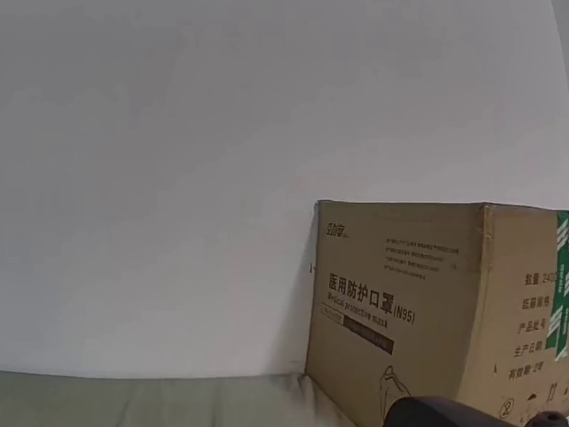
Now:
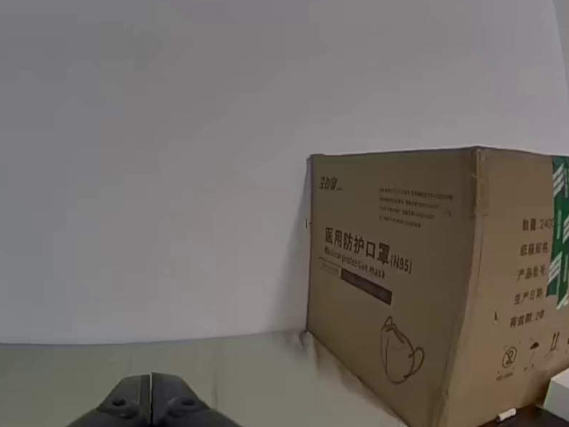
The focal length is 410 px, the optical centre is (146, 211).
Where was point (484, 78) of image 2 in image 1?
[492, 128]
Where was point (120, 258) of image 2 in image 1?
[124, 294]
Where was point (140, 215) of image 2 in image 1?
[146, 252]
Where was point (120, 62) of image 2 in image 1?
[135, 99]
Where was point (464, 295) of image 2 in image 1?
[465, 348]
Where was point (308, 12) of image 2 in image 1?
[323, 58]
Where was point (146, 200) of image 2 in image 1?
[153, 238]
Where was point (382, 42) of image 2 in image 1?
[394, 90]
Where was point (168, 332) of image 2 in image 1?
[167, 370]
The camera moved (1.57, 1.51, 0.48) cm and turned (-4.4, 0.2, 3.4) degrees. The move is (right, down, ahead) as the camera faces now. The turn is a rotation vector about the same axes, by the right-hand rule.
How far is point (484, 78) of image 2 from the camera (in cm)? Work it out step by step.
In image 1: (492, 128)
Lens distortion: too large to triangulate
Depth ~ 107.0 cm
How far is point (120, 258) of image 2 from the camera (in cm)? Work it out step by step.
In image 1: (124, 294)
Lens distortion: small
With the camera's turn undone = (124, 294) rotated by (4.4, -0.2, -3.4) degrees = (127, 263)
Disparity in x = 127 - 120 = 7 px, too small to triangulate
Depth ~ 105.8 cm
